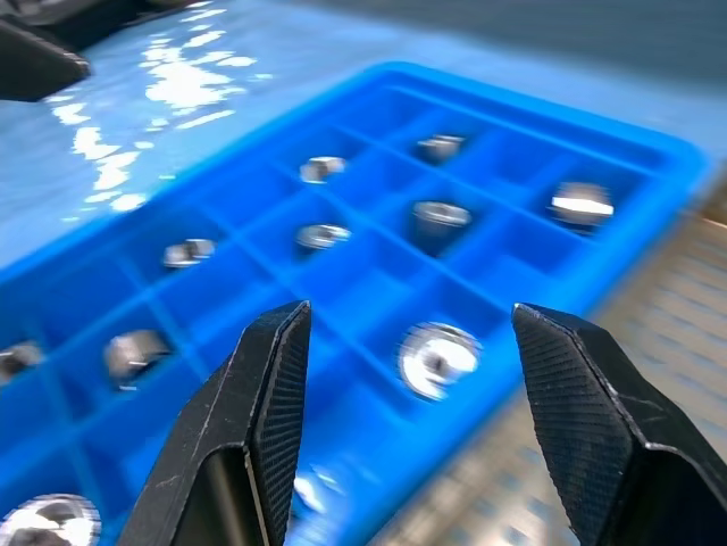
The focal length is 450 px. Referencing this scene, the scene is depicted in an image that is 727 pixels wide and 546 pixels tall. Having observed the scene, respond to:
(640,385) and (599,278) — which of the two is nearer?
(640,385)

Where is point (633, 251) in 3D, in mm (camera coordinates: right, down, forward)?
(110, -10, 177)

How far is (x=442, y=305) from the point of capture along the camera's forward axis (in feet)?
0.694

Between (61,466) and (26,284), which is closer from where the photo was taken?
(61,466)

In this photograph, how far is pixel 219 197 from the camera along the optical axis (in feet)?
0.929

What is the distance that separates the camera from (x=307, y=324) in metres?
0.097

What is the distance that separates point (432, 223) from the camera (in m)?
0.242

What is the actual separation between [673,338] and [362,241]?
0.156m

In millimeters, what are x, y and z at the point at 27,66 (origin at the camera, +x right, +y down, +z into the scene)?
(-112, -72, 149)

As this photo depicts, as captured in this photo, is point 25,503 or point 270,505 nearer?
point 270,505

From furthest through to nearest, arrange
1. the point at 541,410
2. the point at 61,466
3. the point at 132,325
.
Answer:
the point at 132,325 → the point at 61,466 → the point at 541,410

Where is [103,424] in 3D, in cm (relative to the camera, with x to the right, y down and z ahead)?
(-10.8, 6.2, 18.8)

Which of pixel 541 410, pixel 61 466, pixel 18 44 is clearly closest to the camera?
pixel 541 410

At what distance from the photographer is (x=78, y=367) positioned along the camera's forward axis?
22.0cm

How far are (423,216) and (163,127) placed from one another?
1.164ft

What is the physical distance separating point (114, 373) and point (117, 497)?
0.194 feet

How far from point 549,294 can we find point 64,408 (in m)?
0.211

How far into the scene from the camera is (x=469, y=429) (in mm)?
141

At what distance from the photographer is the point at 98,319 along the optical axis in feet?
0.850

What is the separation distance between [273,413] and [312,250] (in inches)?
7.08

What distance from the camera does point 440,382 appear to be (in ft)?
0.587

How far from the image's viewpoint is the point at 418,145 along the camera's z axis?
0.299 metres

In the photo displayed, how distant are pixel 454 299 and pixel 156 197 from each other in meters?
0.182
